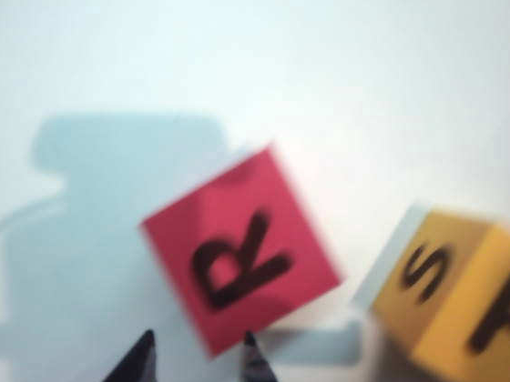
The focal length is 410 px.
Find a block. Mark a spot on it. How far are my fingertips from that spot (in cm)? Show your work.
Where the fingertips would meet: at (198, 347), depth ≈ 9.5 cm
Block: at (448, 303), depth ≈ 13.4 cm
Ahead = object depth - fingertip depth = 13.4 - 9.5 = 3.9 cm
Right of the fingertips ≈ 7.7 cm
Down from the fingertips ≈ 0.1 cm
Straight-line distance = √(ahead² + right² + down²) = √(3.9² + 7.7² + 0.1²) = 8.6 cm
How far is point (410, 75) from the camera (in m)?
0.178
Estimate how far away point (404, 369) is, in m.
0.184
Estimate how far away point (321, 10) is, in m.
0.179
